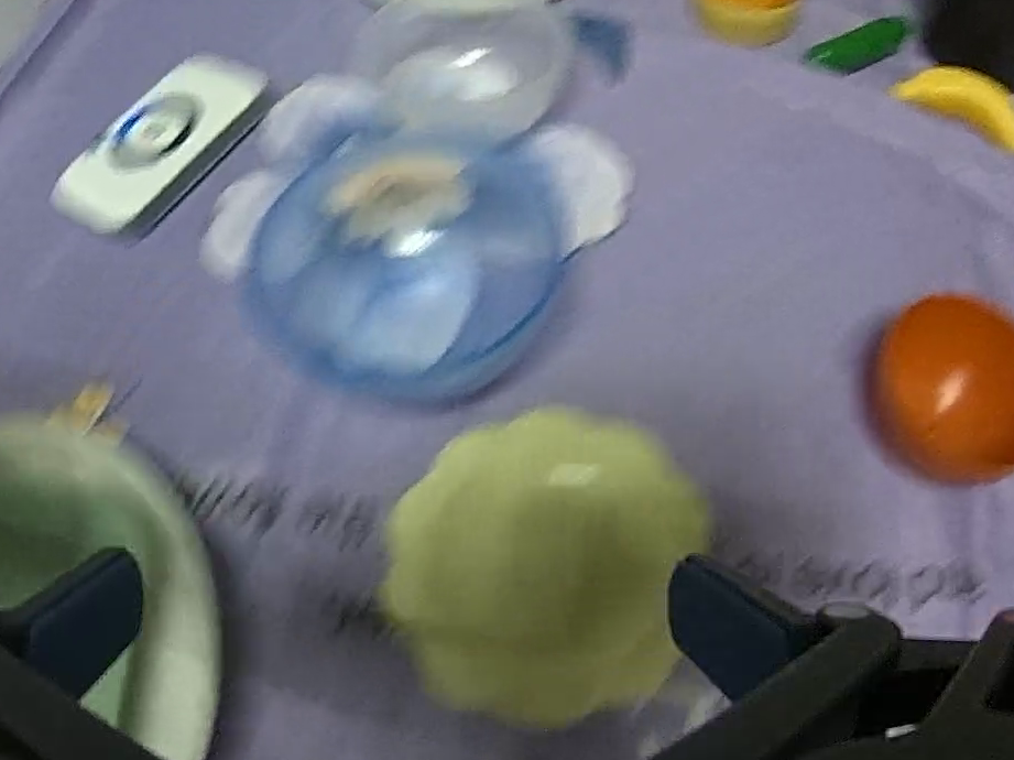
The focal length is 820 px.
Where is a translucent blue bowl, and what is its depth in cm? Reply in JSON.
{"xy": [405, 269], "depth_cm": 31.2}
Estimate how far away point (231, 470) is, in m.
0.277
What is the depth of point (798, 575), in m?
0.224
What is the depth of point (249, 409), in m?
0.290
